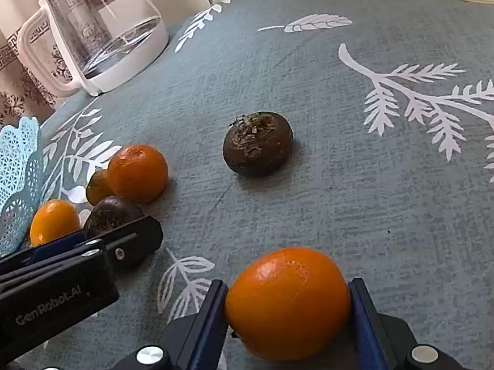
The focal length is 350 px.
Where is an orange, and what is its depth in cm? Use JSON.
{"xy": [288, 305], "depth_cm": 10.0}
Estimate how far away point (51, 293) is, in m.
0.09
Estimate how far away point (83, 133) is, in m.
0.34
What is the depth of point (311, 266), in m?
0.11
